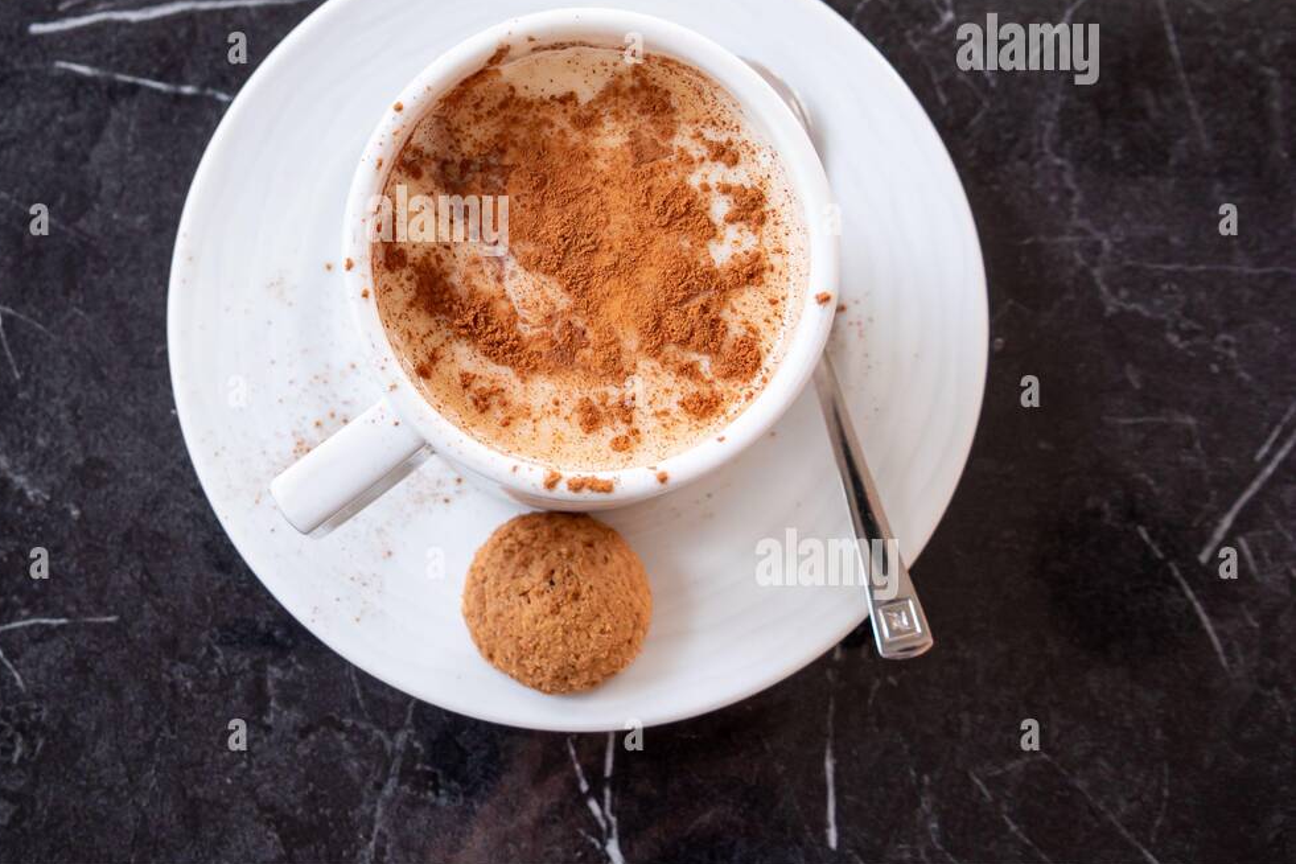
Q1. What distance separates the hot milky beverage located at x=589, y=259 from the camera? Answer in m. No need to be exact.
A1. 0.36 meters.

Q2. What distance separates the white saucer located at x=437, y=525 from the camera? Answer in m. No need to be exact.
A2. 0.38 meters.

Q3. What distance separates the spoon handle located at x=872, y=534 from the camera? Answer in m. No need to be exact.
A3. 0.36 meters.

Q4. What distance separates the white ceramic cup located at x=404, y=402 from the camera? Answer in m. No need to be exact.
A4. 0.34 meters.

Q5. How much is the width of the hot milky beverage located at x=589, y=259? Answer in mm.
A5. 78 millimeters.

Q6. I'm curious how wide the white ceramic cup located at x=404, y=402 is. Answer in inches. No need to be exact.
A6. 3 inches.

